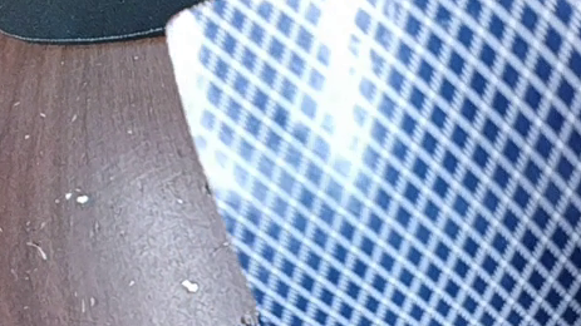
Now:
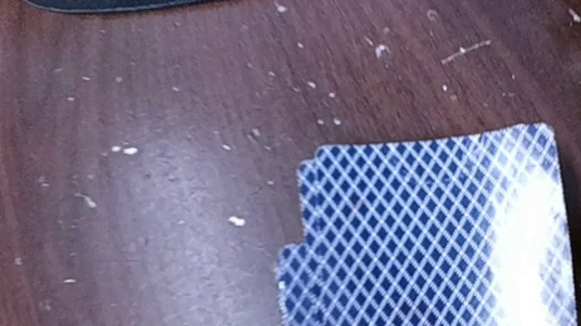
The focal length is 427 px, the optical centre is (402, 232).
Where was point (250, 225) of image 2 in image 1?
[203, 291]
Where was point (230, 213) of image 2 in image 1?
[182, 277]
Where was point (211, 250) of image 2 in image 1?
[163, 316]
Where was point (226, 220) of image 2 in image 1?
[178, 284]
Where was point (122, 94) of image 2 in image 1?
[76, 135]
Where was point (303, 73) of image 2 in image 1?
hidden
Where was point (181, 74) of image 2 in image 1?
[136, 115]
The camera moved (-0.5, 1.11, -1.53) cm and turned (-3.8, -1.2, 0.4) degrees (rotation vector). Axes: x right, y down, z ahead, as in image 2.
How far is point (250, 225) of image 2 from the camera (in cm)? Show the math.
Match in image 1: (203, 291)
Lens distortion: too large to triangulate
Depth by eye ~ 12.0 cm
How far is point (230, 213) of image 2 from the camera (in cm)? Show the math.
Match in image 1: (182, 277)
Lens distortion: too large to triangulate
Depth by eye ~ 12.1 cm
